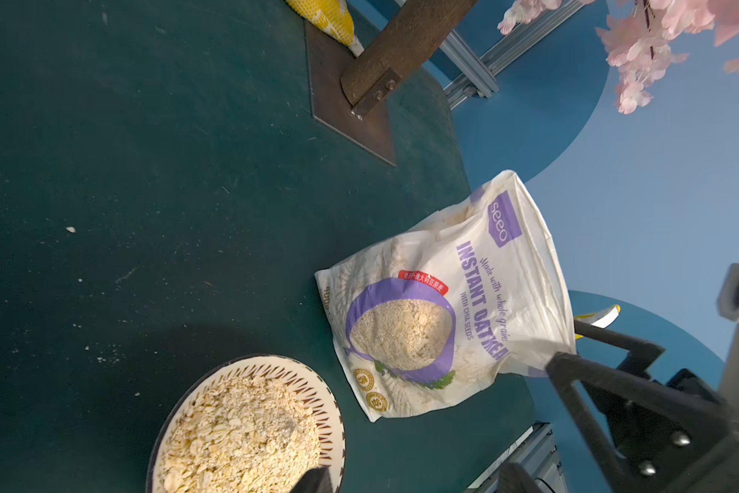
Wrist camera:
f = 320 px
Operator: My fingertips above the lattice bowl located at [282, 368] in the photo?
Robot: No.
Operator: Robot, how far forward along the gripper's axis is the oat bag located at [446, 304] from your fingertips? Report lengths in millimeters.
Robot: 135mm.
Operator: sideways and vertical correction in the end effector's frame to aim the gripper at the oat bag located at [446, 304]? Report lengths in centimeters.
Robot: 2.1cm to the right; 2.7cm down.
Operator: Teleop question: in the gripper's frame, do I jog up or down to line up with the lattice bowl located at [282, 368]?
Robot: Down.
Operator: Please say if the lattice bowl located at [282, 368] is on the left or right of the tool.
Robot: Left.
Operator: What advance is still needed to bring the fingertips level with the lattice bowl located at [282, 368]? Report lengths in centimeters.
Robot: 10.9cm.
